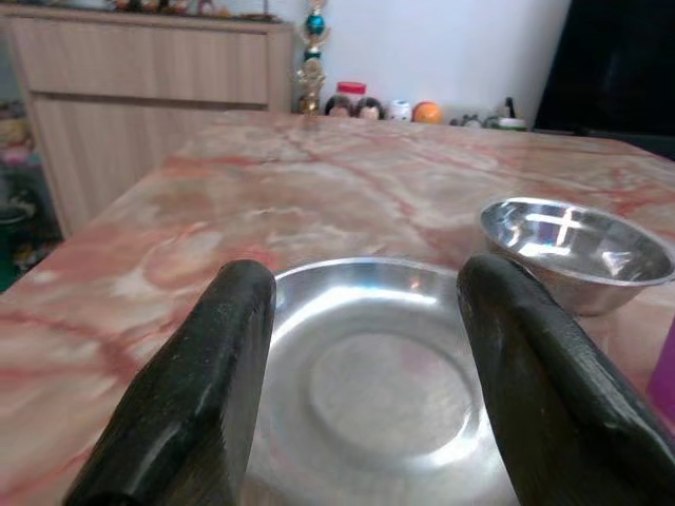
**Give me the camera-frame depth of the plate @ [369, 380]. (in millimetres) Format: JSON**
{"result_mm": 243}

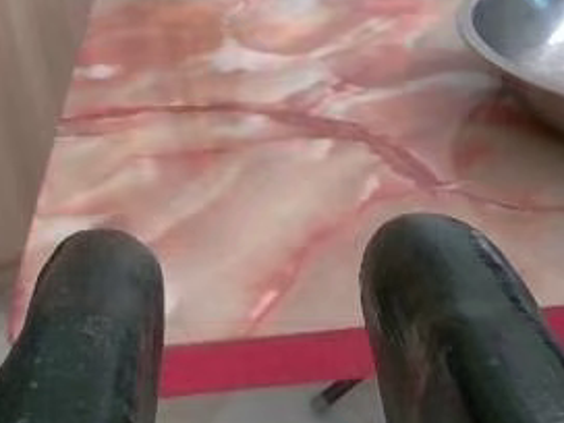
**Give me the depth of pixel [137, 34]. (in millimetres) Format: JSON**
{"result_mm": 432}

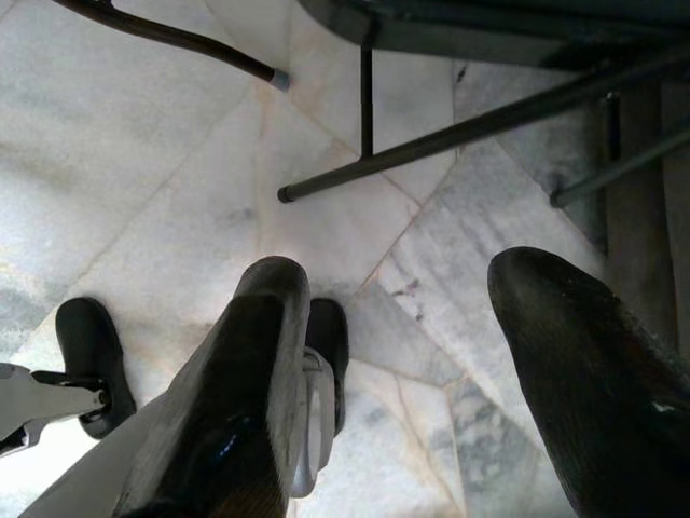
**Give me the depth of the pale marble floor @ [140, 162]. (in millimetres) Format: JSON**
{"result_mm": 620}

